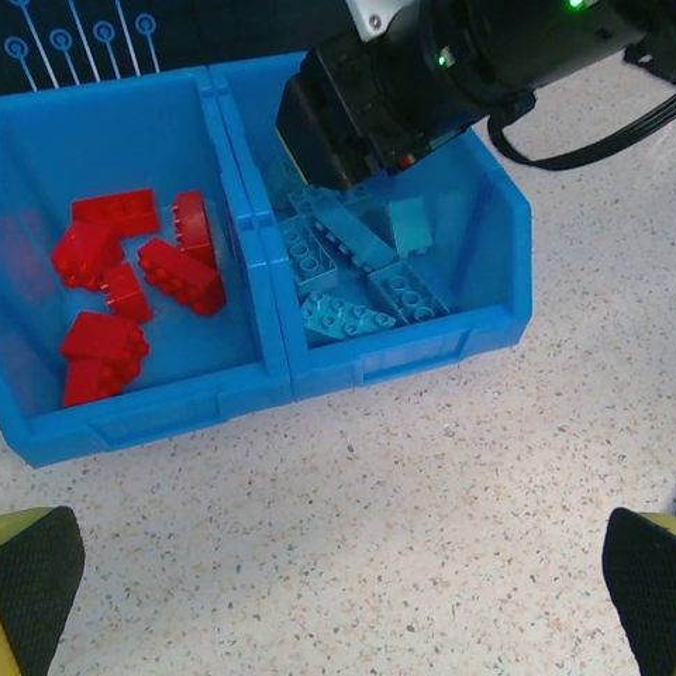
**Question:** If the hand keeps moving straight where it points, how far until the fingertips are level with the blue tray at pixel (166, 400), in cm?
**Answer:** 18.2 cm.

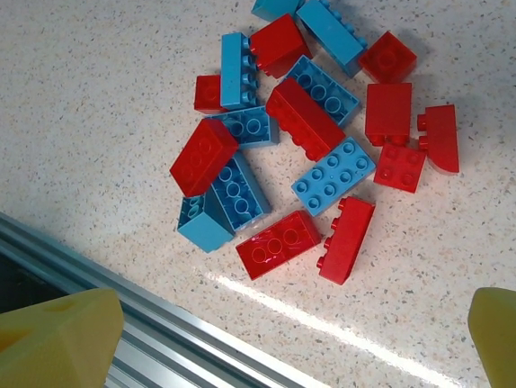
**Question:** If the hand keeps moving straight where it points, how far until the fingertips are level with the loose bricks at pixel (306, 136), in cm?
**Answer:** 19.3 cm.

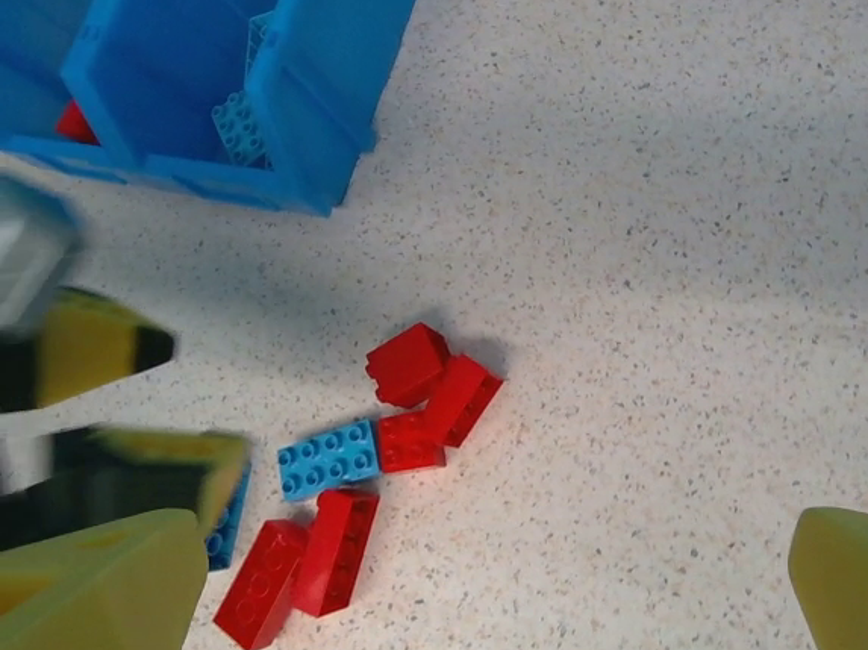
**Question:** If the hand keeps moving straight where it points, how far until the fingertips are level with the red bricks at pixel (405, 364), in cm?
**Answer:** 21.7 cm.

